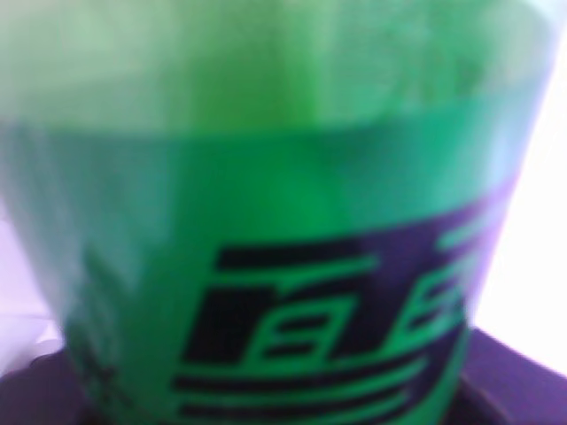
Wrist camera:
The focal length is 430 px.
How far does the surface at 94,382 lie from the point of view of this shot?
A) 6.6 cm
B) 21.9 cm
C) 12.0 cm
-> A) 6.6 cm
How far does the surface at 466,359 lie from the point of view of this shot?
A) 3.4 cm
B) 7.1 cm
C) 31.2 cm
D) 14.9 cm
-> B) 7.1 cm
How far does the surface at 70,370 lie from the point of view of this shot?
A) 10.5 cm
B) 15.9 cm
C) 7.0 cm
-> C) 7.0 cm
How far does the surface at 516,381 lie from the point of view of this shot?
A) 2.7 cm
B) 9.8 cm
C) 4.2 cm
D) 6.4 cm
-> D) 6.4 cm
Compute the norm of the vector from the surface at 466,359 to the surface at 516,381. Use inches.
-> 0.3 in.
